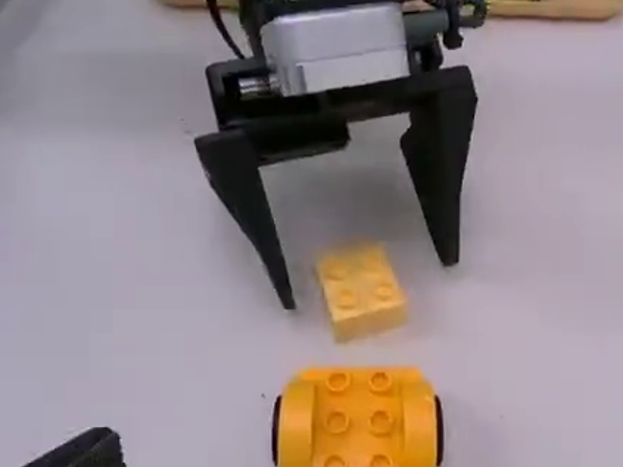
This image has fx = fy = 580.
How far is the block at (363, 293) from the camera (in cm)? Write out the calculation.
Physical span ≈ 4.0 cm
Endpoints: (351, 250), (374, 332)
Span in pixels = √((374 − 351)² + (332 − 250)²) = 85 px
Distance = focal length × physical span ÷ span in pixels = 580 × 4.0 ÷ 85 = 27.3 cm
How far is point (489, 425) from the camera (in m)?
0.237
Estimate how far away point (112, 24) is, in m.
0.412
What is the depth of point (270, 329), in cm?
26.0
